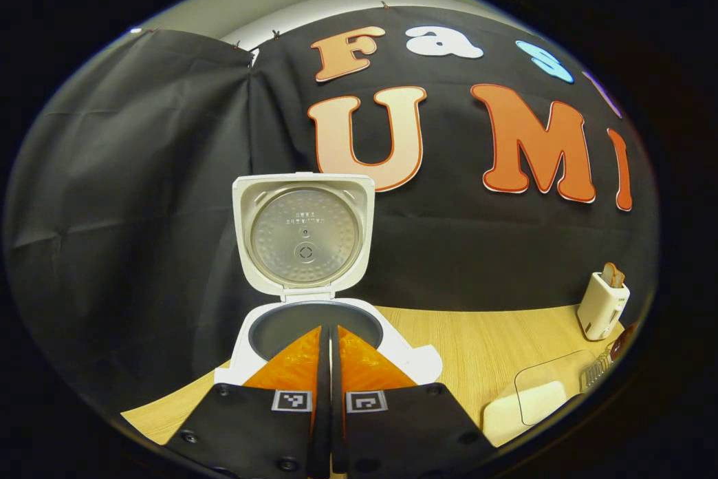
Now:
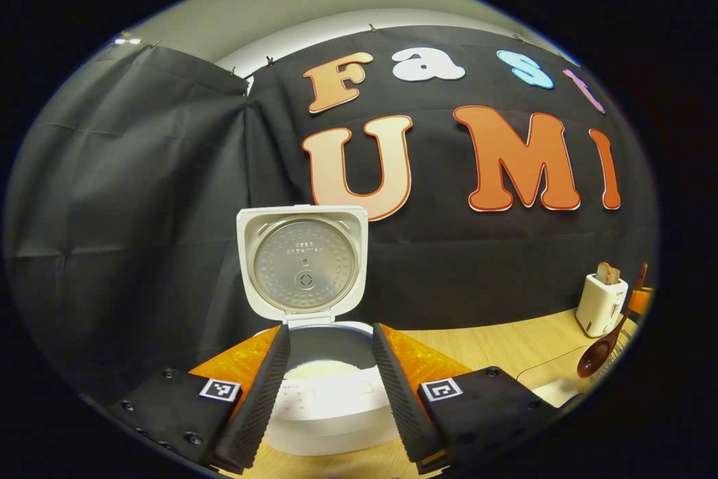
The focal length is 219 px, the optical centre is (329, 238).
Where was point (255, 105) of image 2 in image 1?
[259, 75]
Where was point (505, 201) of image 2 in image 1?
[520, 184]
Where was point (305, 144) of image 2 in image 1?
[310, 112]
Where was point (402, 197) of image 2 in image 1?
[413, 169]
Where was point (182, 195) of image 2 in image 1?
[181, 165]
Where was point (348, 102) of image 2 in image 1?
[357, 71]
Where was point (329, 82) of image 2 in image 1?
[337, 53]
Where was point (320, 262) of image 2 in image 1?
[322, 234]
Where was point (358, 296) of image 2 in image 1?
[361, 271]
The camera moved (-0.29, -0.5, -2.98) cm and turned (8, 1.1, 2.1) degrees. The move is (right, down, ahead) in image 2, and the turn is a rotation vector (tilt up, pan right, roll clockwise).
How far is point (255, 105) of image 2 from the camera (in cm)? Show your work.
Same point in image 1: (259, 75)
Lens distortion: too large to triangulate
Depth by eye ≈ 82.4 cm
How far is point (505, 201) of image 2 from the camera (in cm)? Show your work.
Same point in image 1: (520, 184)
Lens distortion: too large to triangulate
Depth by eye ≈ 39.9 cm
